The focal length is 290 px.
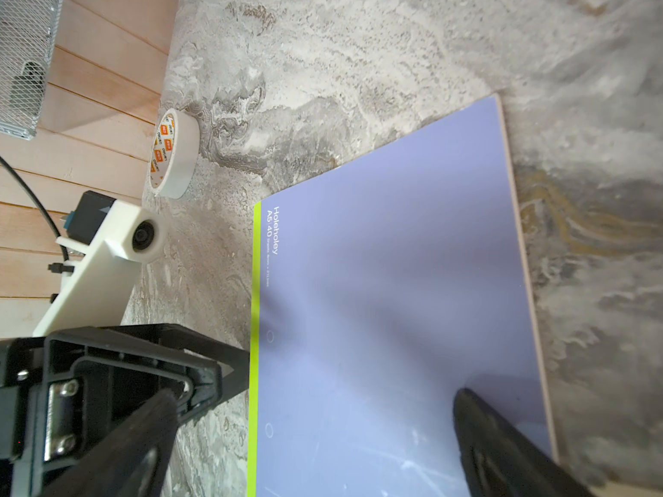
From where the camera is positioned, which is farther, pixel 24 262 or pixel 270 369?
pixel 24 262

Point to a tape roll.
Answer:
(172, 152)

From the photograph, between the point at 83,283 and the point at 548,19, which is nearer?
the point at 548,19

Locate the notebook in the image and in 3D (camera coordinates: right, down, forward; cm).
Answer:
(391, 300), at (2.6, 2.1, 12.9)

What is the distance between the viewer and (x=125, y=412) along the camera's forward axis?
13.6cm

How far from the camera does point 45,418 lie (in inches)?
4.33

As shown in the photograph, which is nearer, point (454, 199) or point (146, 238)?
point (454, 199)

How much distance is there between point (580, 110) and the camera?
93mm

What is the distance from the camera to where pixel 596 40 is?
0.09m

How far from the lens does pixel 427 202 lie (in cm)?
12.3

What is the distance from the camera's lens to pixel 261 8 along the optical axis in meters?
0.25

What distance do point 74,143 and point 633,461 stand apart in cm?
64.2

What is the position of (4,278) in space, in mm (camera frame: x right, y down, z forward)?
(-493, 42, 411)

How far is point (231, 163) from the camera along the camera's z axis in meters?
0.25

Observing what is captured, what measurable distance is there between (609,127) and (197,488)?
307 millimetres

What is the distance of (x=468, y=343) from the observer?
106mm

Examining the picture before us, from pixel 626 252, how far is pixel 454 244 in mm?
46

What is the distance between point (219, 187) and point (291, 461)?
0.21m

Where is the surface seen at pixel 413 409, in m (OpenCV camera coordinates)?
(0.032, 0.059, 0.117)
